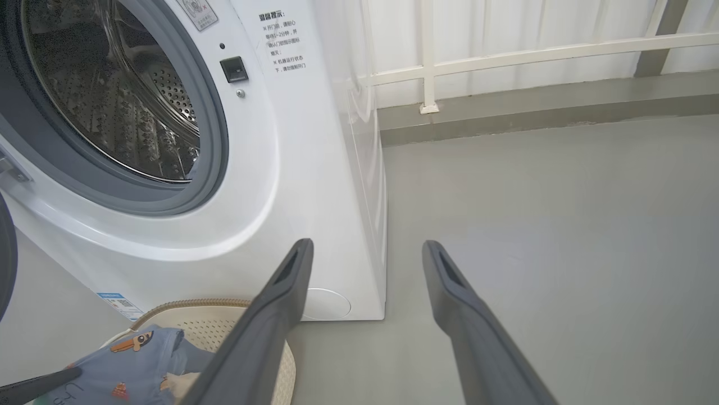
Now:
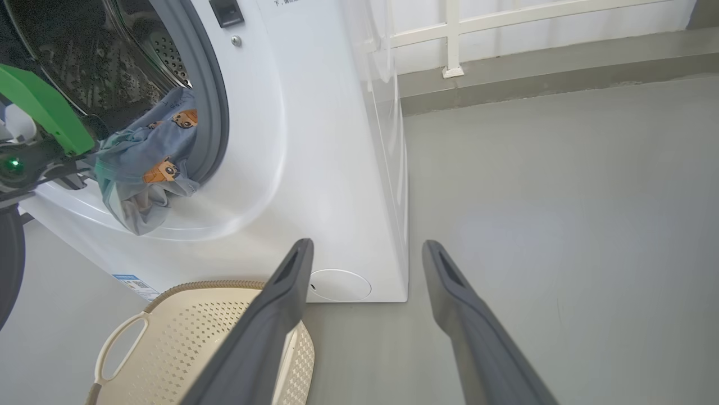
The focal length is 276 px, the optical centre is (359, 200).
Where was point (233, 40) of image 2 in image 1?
[238, 93]
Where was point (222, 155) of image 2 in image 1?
[219, 184]
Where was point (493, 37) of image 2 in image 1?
[466, 78]
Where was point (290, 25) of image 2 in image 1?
[288, 86]
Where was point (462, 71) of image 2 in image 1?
[437, 108]
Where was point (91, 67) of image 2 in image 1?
[92, 95]
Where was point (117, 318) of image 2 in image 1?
[95, 338]
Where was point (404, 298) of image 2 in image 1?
[382, 316]
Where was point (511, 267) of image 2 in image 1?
[478, 288]
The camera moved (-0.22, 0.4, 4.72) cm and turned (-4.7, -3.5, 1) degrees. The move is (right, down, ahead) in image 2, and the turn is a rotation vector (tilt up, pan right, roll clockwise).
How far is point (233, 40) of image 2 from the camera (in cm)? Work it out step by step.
Same point in image 1: (238, 93)
Lens distortion: small
Without the rotation = (238, 93) rotated by (4.7, 3.5, -1) degrees = (252, 71)
Parallax in y = 71 - 40 = 31 px
Pixels from centre = 71 - 200 = -129 px
Depth = (focal length * move down - pixels from centre * move ahead) / parallax = (276 * 0.4 - (-129) * 4.72) / 31 = (110.4 - (-608.88)) / 31 = 719.28 / 31 = 23.2 cm
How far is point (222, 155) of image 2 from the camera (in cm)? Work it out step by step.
Same point in image 1: (219, 184)
Lens distortion: small
Without the rotation = (219, 184) rotated by (4.7, 3.5, -1) degrees = (238, 164)
Parallax in x = 238 - 222 = 16 px
Pixels from centre = 238 - 359 = -121 px
Depth = (focal length * move right - pixels from centre * move ahead) / parallax = (276 * (-0.22) - (-121) * 4.72) / 16 = (-60.72 - (-571.12)) / 16 = 510.4 / 16 = 31.9 cm
